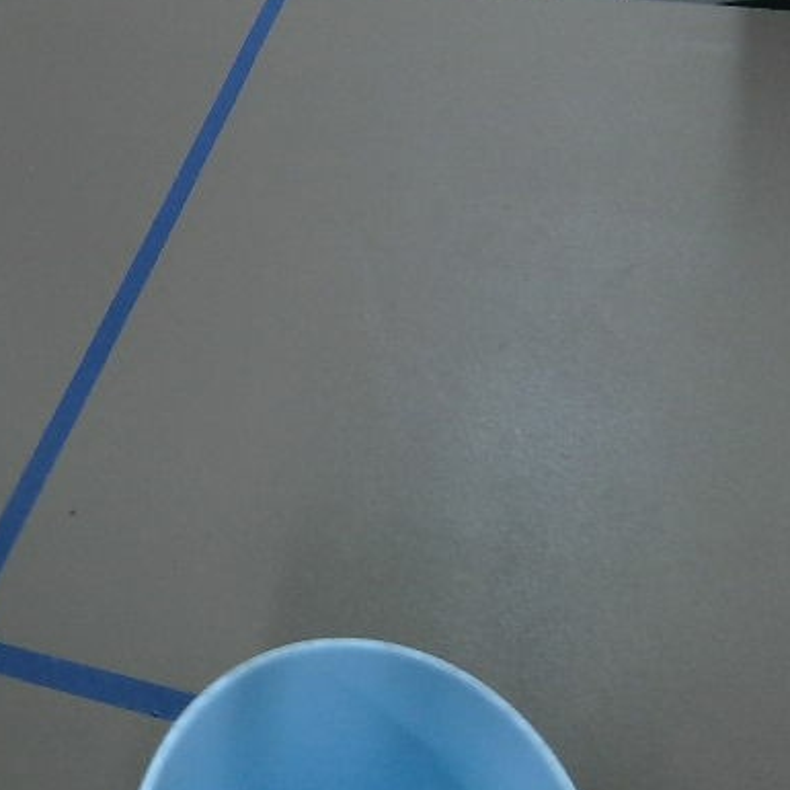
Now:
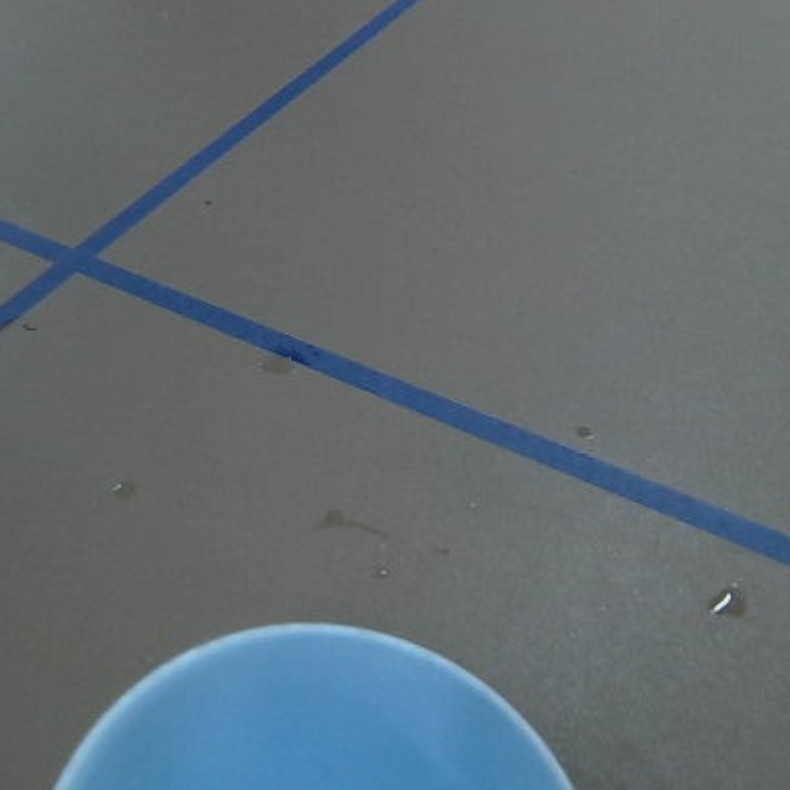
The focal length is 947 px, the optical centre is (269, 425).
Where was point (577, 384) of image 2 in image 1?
[517, 685]
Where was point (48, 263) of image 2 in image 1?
out of view
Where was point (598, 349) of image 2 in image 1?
[526, 627]
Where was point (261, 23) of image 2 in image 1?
[60, 206]
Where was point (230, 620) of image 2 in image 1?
out of view
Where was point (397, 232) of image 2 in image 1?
[284, 506]
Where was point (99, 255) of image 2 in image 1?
out of view
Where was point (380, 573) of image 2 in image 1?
out of view
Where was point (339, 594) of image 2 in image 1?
out of view
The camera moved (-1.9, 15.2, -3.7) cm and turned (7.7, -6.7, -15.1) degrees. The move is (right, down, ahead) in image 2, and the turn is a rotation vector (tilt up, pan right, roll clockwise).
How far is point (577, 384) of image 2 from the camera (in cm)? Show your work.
In image 1: (517, 685)
Lens distortion: small
Corrected for the turn = (517, 685) rotated by (-7.7, 6.7, 15.1) degrees = (553, 916)
Shift in y = 916 - 384 = 532 px
Pixels from centre = 916 - 425 = 491 px
Depth = (focal length · move down - pixels from centre · move ahead) / shift = (947 · 15.2 - 491 · (-3.7)) / 532 = (14394.4 - (-1816.7)) / 532 = 16211.1 / 532 = 30.5 cm
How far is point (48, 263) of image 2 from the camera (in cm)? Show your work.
In image 1: out of view, so can't triangulate
Estimated depth ≈ 35.4 cm
